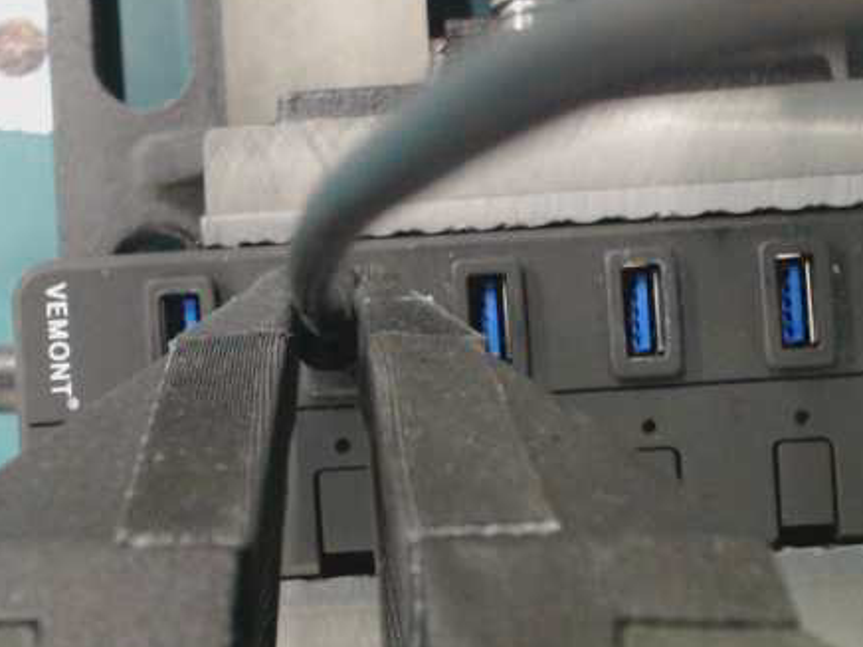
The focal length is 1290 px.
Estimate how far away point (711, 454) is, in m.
0.17
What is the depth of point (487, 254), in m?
0.18
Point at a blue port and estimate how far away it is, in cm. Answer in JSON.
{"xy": [640, 281], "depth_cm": 17.6}
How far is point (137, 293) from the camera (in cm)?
17.5
